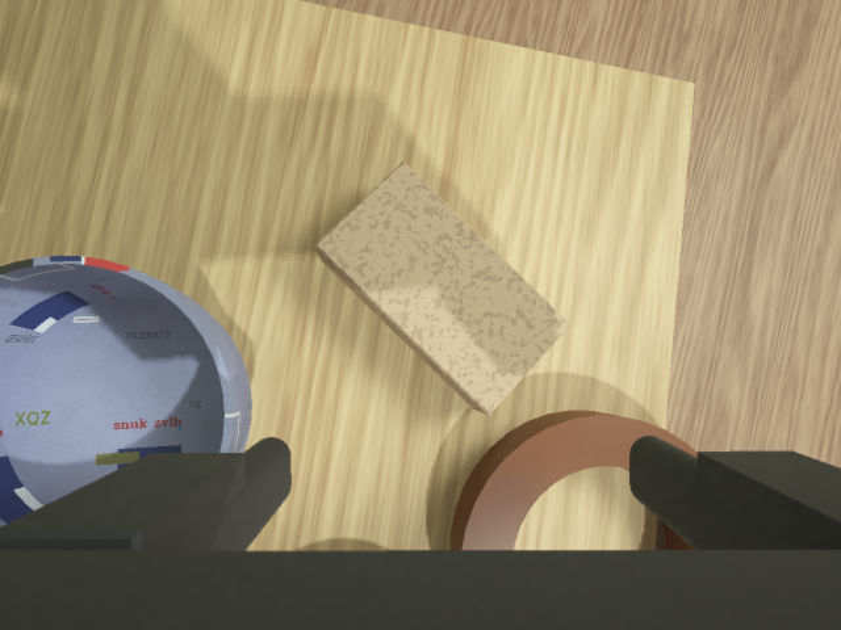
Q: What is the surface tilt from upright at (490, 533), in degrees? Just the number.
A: 90
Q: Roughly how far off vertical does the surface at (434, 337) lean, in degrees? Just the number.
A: 90
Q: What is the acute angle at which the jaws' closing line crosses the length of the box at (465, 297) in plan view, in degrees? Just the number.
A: 44
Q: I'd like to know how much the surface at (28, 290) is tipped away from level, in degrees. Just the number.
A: 87
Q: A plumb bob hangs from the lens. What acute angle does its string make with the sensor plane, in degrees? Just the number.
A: 82
